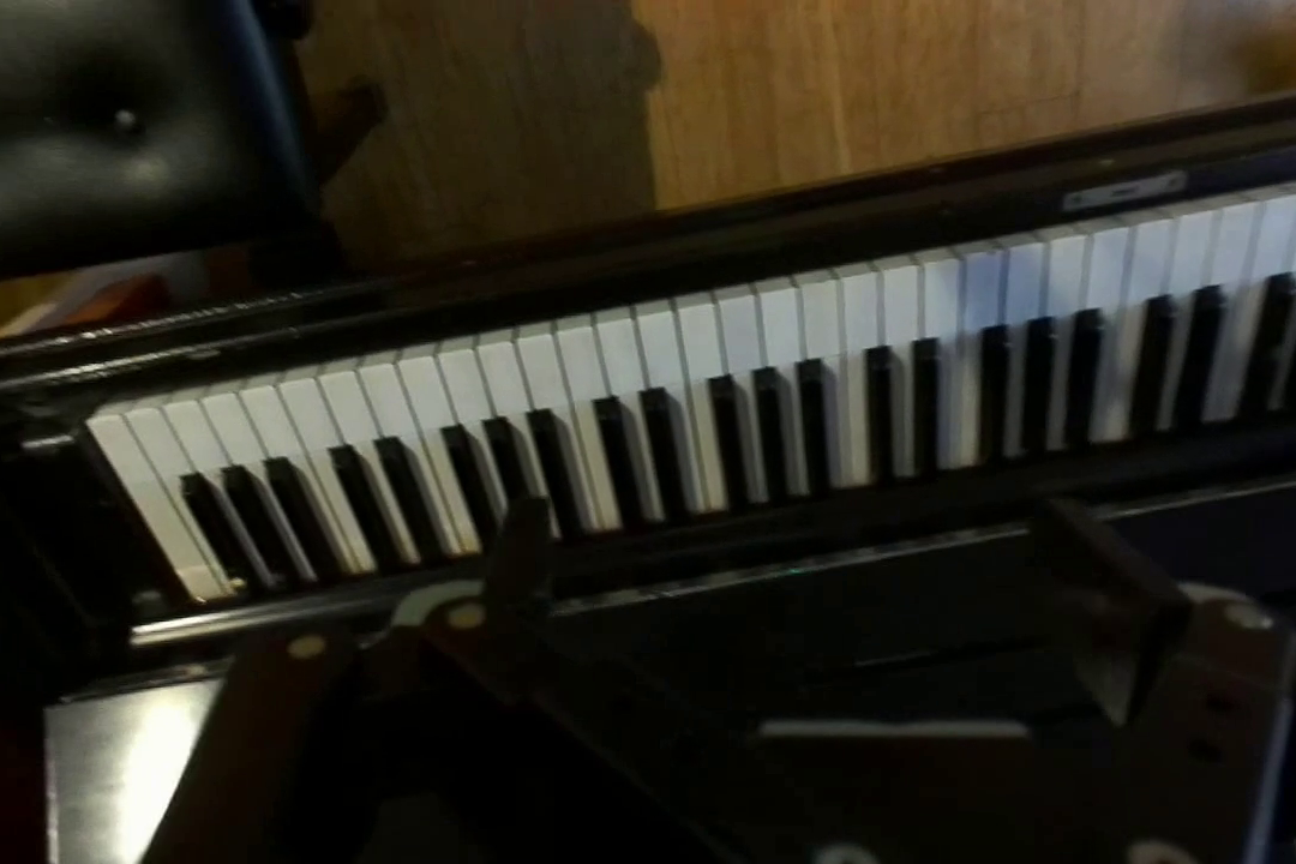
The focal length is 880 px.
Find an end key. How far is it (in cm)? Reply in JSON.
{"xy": [150, 491], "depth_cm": 54.4}
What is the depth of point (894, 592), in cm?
54.1
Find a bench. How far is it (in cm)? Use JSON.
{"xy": [48, 131], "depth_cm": 69.4}
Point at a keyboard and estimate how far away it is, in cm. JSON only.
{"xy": [748, 361], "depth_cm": 52.1}
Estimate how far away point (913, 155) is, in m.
1.237
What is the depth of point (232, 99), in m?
0.691
